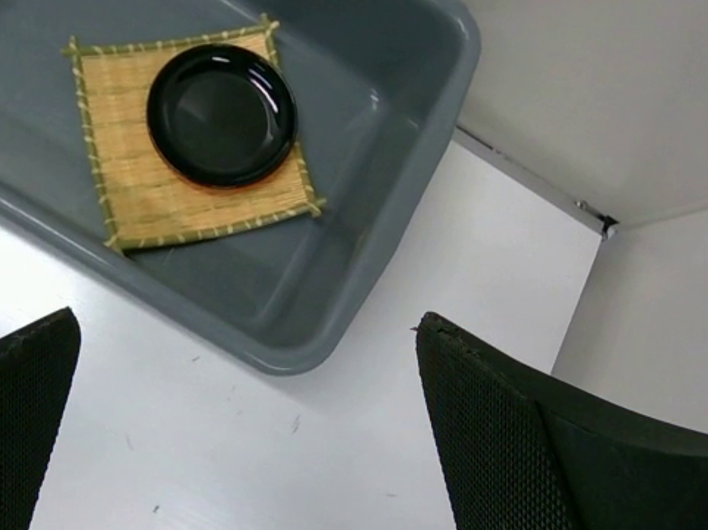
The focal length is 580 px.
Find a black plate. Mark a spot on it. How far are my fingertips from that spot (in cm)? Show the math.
Where the fingertips would meet: pixel (246, 321), depth: about 14.9 cm
Black plate: pixel (221, 108), depth: about 59.4 cm
Forward = object depth - fingertip depth = 59.4 - 14.9 = 44.5 cm
Right of the fingertips: about -4.3 cm
Down from the fingertips: about -16.2 cm
Total distance = sqrt(forward^2 + right^2 + down^2) = sqrt(44.5^2 + (-4.3)^2 + (-16.2)^2) = 47.6 cm
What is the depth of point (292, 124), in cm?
59.1
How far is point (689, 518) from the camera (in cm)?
5.3
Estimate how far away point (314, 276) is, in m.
0.568
